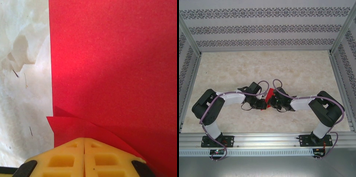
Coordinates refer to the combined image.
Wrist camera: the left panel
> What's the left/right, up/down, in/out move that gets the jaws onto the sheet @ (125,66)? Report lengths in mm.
right by 18, up by 53, back by 5
